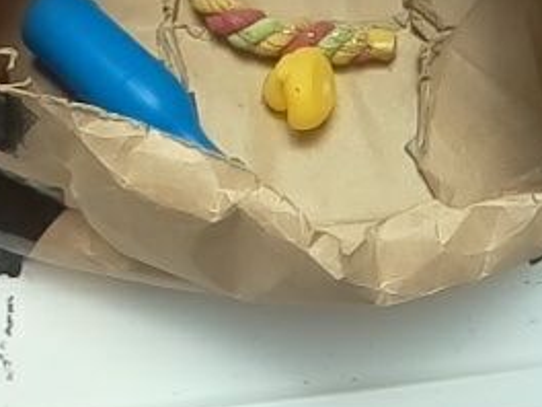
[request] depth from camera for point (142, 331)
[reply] roughly 297 mm
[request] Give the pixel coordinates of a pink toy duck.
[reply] no pink toy duck visible
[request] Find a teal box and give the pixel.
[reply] can't see any teal box
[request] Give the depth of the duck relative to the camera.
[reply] roughly 292 mm
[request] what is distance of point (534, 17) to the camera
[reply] roughly 307 mm
